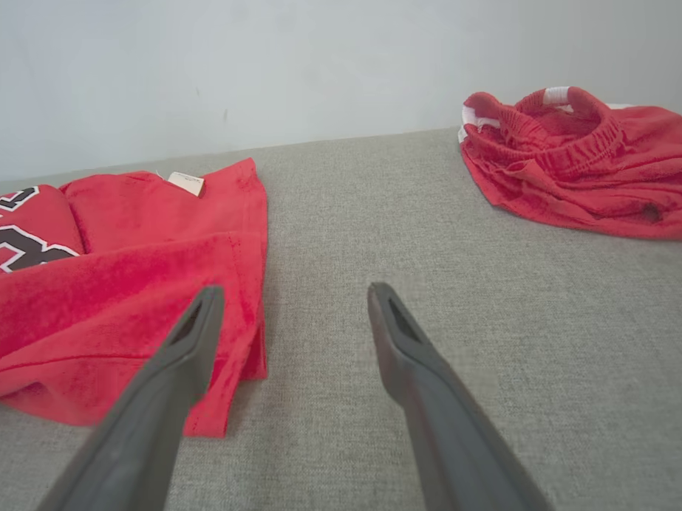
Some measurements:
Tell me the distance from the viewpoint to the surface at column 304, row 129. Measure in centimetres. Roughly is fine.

55 cm

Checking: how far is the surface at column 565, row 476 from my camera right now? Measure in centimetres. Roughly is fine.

13 cm

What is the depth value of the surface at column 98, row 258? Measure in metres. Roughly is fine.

0.18 m

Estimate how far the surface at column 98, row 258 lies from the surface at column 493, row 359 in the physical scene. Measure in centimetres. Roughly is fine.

20 cm

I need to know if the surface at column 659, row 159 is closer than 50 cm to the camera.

yep

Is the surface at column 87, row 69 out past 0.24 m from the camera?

yep

